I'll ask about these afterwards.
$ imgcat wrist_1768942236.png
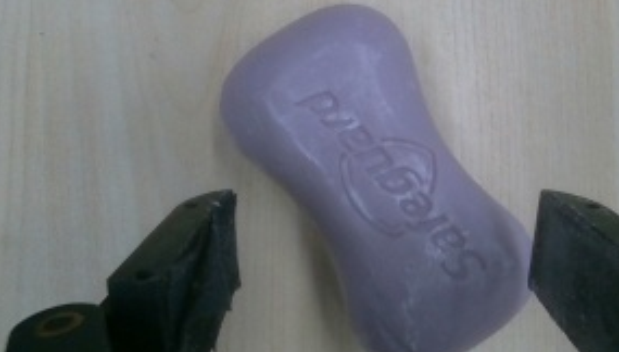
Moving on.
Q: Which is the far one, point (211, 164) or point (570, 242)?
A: point (211, 164)
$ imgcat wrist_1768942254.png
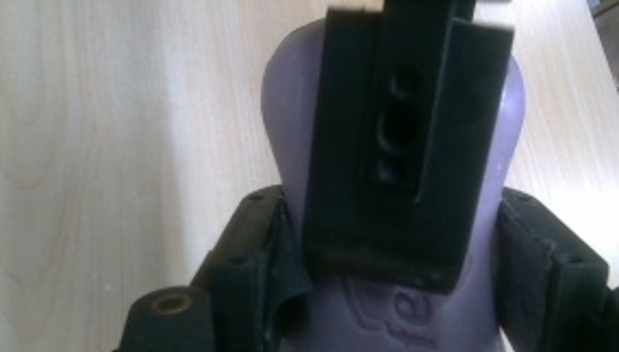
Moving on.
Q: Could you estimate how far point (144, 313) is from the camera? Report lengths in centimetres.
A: 6.6
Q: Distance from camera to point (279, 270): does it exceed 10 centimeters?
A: nope
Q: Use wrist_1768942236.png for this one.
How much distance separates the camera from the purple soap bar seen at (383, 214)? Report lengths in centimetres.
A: 10.8
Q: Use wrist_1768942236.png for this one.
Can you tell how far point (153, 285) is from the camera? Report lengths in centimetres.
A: 6.7
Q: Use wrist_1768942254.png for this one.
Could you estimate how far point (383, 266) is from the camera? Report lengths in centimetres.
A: 7.1
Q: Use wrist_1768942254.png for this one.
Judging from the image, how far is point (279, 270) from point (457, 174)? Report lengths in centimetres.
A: 3.3
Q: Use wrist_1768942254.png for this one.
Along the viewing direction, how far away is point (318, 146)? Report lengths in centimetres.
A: 7.1
